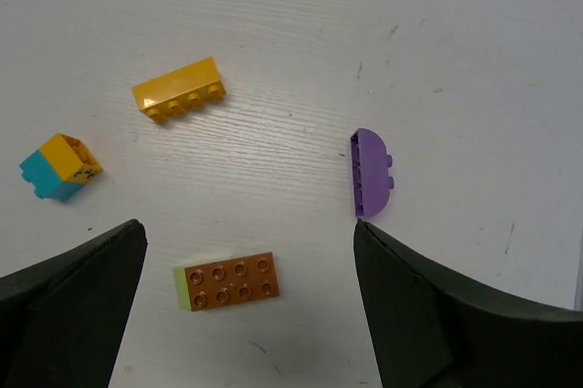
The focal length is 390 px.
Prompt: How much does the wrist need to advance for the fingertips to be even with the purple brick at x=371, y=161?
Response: The fingertips would come level with the purple brick at x=371, y=161 after a forward move of 106mm.

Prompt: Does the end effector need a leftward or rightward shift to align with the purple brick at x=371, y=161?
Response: Compared with the jaws, the purple brick at x=371, y=161 is off to the right.

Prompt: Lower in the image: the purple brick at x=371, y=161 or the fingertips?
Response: In the image, the fingertips appear lower than the purple brick at x=371, y=161.

